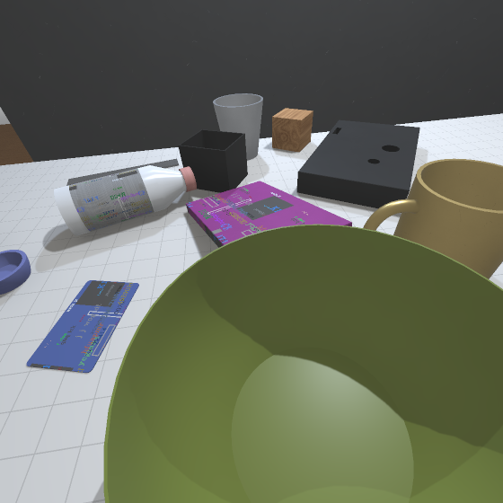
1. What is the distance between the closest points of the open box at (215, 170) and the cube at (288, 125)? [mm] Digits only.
106
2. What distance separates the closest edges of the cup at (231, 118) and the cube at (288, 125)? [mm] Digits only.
24
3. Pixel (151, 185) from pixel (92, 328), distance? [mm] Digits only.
166
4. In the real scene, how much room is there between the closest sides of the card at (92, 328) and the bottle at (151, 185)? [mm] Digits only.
71
